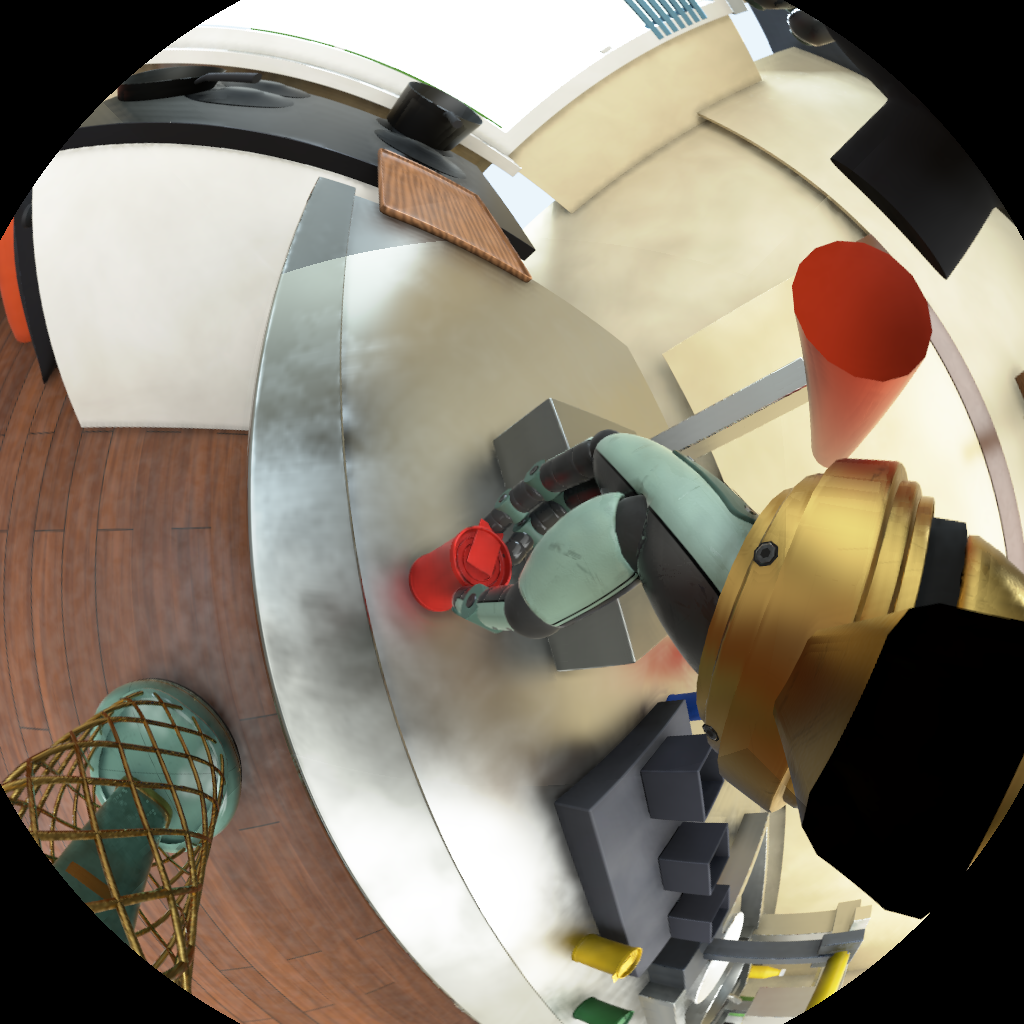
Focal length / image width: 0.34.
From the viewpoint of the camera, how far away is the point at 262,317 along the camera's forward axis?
0.557 m

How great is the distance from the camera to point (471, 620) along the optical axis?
11.8cm

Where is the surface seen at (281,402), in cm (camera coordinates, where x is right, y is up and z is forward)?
(-11.5, 5.4, 14.2)

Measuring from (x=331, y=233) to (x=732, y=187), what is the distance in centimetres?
141.2

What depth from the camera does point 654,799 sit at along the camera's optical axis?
0.172m

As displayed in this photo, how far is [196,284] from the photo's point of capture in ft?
1.269

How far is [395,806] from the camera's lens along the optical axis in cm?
10.7

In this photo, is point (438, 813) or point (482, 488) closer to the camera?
point (438, 813)

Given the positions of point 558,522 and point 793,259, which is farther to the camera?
point 793,259

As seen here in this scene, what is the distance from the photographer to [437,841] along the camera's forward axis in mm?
108

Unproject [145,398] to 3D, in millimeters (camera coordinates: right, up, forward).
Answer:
(-1012, 314, 542)

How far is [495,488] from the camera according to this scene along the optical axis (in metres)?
0.239

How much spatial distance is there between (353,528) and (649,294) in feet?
4.162

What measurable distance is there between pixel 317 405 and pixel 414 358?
0.099 m

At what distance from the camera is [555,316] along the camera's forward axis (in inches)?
18.29

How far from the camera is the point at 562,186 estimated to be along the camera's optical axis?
103.4cm

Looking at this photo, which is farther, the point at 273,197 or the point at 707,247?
the point at 707,247

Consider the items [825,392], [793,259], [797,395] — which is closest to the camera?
[825,392]

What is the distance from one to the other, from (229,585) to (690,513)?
1.063m

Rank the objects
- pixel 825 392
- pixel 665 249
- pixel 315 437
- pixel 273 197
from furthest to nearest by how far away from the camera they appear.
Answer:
pixel 665 249 → pixel 273 197 → pixel 315 437 → pixel 825 392

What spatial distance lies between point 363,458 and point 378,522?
0.122ft

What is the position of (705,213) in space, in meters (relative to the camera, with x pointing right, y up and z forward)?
(0.691, 1.066, 0.783)

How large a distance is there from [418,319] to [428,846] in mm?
347
